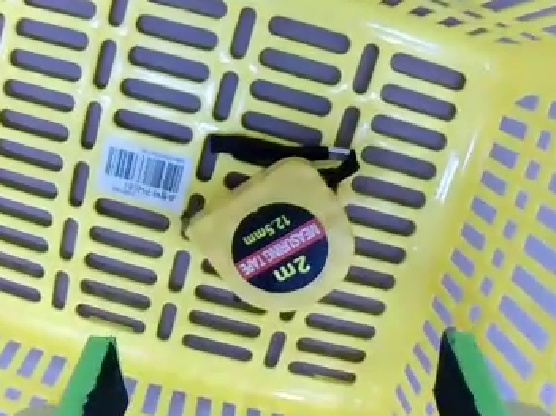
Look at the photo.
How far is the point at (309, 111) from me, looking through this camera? Approximately 24.1 centimeters
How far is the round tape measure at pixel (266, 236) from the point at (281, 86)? Approximately 6.3 centimeters
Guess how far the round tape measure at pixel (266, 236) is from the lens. Approximately 23.3 centimeters
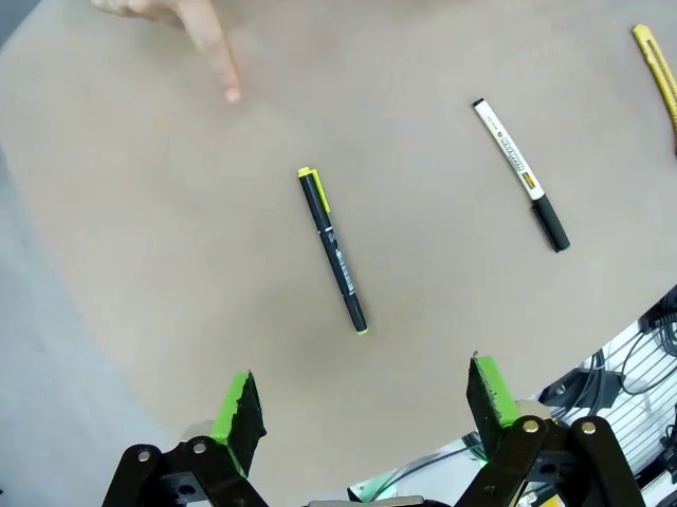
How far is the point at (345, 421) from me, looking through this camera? Approximately 32.2 centimeters
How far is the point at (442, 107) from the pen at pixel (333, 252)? Approximately 13.8 centimeters
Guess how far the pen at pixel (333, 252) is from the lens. Approximately 28.2 centimeters
